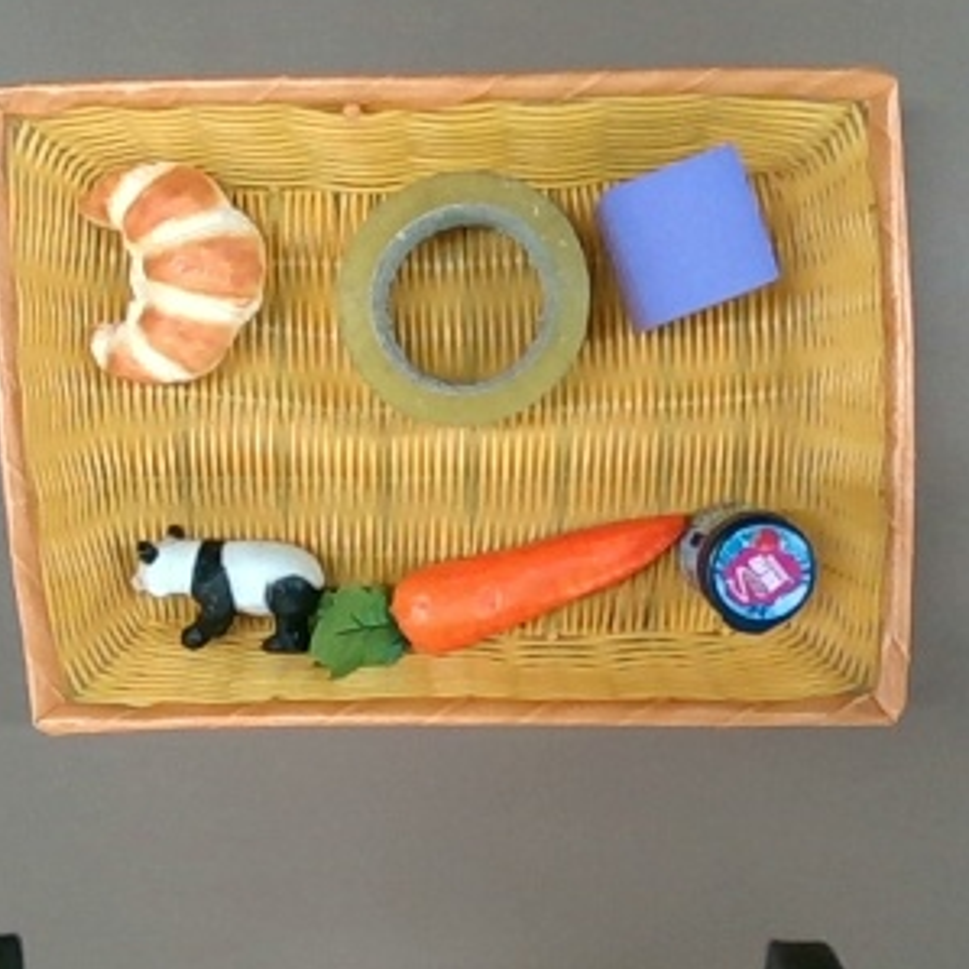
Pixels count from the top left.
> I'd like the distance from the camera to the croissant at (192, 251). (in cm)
The range from the camera to the croissant at (192, 251) is 55.4 centimetres.
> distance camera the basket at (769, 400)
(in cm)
In camera coordinates, the basket at (769, 400) has a depth of 60.3 centimetres.
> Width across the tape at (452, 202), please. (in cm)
For the tape at (452, 202), the width is 11.0 centimetres.
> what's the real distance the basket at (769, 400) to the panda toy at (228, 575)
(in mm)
A straight line from the basket at (769, 400) to the panda toy at (228, 575) would be 271 millimetres long.
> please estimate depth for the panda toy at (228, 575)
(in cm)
The estimated depth of the panda toy at (228, 575) from the camera is 59.2 centimetres.
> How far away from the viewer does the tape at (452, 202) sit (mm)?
Along the camera's viewing axis, the tape at (452, 202) is 547 millimetres out.
